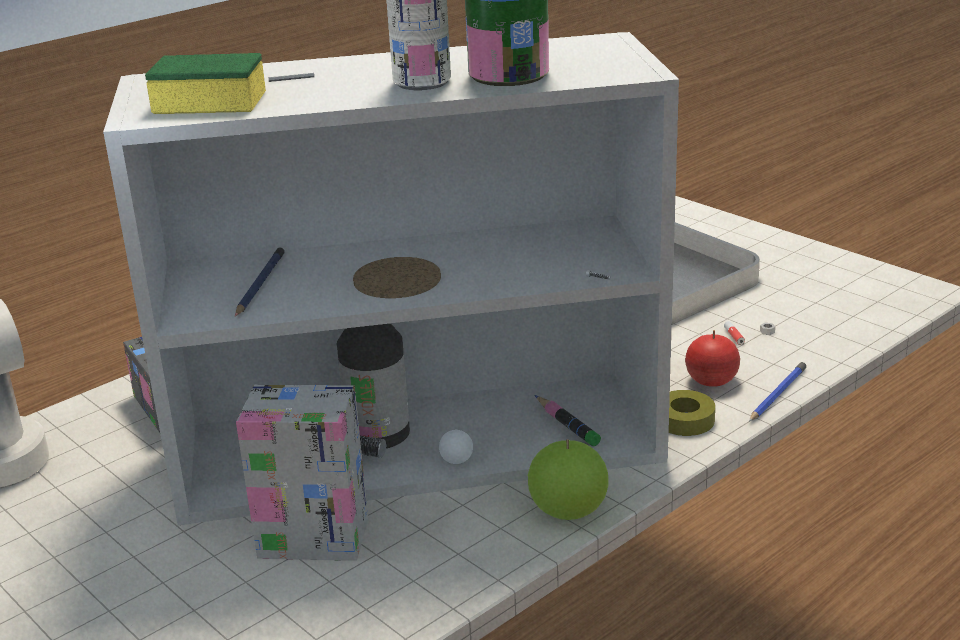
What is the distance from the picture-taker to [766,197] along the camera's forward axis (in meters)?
3.718

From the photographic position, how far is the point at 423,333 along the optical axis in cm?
139.2

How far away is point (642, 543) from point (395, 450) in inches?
42.24

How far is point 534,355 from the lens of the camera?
1427 millimetres

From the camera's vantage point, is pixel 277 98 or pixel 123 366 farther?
pixel 123 366

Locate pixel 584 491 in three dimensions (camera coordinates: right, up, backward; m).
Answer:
(0.099, -0.162, -1.197)

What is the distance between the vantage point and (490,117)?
1.292 m

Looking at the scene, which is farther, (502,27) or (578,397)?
(578,397)

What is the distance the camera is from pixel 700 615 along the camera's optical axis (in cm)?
212.2

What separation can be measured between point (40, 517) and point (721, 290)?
0.862 m

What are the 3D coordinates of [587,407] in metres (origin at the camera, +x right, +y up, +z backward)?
(0.118, -0.096, -1.394)

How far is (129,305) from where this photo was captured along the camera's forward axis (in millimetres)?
3264

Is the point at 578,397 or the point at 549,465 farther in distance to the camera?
the point at 578,397

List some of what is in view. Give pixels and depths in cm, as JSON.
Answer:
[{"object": "bottle", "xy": [376, 380], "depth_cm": 129.9}, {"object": "ball", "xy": [456, 446], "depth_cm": 128.6}]

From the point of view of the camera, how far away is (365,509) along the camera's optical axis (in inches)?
48.64

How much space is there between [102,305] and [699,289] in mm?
2088

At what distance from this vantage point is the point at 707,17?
218.97 inches

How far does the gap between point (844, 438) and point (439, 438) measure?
1.457 m
